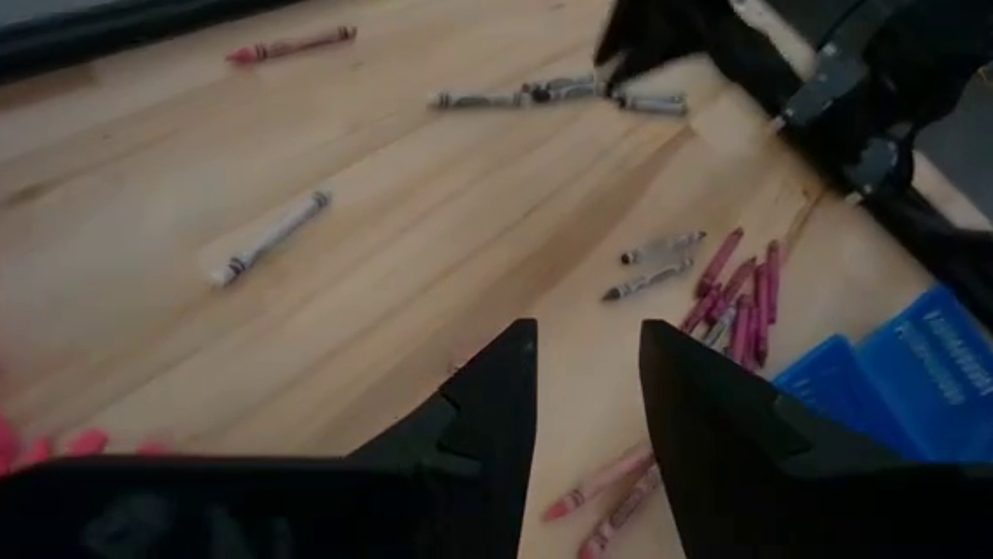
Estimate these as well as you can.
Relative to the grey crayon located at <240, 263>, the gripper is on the right.
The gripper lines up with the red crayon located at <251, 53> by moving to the left.
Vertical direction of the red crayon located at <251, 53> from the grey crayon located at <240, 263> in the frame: up
